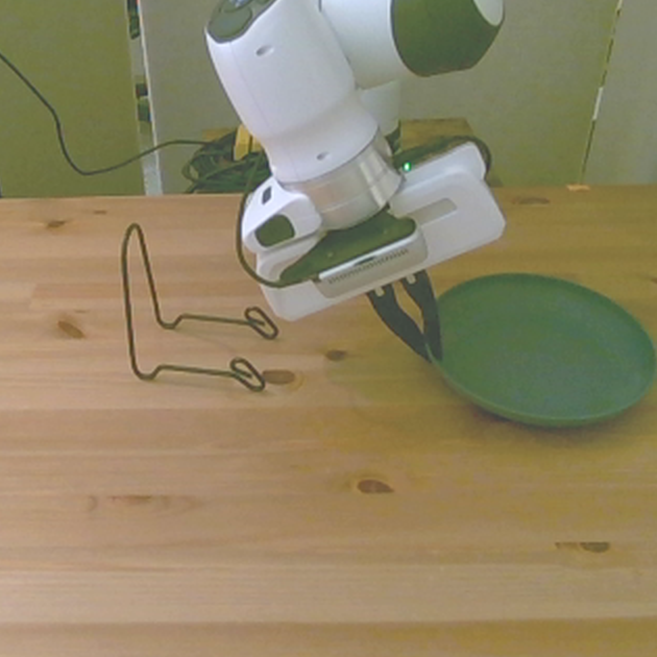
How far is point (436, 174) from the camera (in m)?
0.609
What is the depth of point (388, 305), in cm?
68.1
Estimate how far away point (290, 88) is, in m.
0.554
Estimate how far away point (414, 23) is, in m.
0.558
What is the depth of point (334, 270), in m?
0.658
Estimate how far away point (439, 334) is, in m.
0.694
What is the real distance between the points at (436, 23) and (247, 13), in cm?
12.8
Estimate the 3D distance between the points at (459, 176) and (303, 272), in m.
0.144
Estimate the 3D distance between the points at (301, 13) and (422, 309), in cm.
27.0
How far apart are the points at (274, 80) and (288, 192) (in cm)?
9.4
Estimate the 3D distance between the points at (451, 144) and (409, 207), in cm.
5.5
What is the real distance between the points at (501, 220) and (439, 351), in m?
0.138
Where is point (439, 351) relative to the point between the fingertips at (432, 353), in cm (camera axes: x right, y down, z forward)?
0.2, -0.4, -1.5
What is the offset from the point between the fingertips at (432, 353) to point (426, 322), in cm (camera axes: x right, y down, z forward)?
-1.3, -3.0, -3.1
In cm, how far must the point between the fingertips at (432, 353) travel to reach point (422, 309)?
5.8
